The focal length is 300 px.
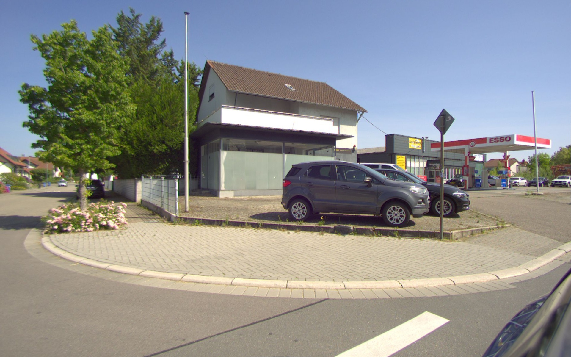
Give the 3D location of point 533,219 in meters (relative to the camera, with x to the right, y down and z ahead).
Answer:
(7.90, 1.33, 9.25)

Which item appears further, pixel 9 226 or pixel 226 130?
pixel 226 130

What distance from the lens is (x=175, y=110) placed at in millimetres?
18029

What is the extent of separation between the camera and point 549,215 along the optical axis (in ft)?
33.3

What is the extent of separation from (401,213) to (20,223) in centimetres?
1228

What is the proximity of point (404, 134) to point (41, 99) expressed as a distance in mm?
35012

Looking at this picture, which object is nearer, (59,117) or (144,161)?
(59,117)

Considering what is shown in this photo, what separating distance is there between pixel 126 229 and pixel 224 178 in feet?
23.8

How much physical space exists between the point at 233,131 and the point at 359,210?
9.69 m

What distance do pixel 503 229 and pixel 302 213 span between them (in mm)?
5137

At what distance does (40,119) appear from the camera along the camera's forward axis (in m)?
8.34

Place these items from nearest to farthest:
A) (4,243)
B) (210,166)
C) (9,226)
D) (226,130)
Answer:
(4,243)
(9,226)
(226,130)
(210,166)

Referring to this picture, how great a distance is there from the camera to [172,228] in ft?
27.3

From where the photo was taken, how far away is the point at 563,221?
29.5 ft

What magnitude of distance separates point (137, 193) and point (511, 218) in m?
17.9

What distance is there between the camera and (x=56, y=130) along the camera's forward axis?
27.1 ft

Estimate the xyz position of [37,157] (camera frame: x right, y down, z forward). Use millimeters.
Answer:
(-6719, -460, 8139)

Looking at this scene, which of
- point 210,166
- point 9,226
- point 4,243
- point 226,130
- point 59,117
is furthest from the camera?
point 210,166

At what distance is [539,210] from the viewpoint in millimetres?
11553

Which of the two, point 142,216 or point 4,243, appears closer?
point 4,243

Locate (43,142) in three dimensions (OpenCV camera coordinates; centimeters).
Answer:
(-674, -90, 835)

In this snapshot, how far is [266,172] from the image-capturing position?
16539 millimetres

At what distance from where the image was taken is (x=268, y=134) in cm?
1652
